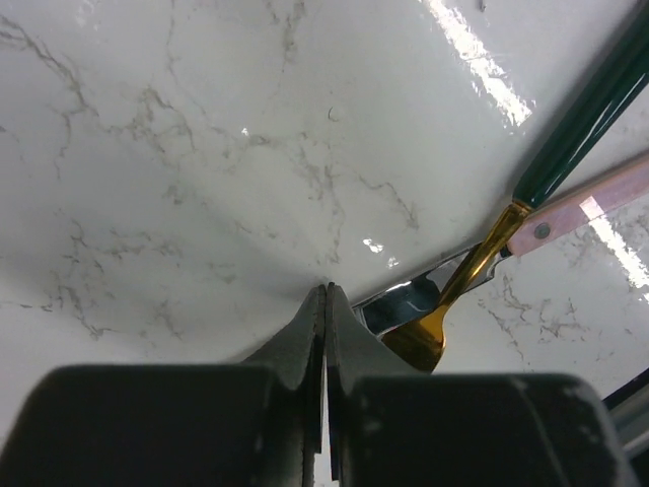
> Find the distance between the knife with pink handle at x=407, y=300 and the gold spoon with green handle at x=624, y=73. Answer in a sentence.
A straight line from the knife with pink handle at x=407, y=300 to the gold spoon with green handle at x=624, y=73 would be 10.2 cm long.
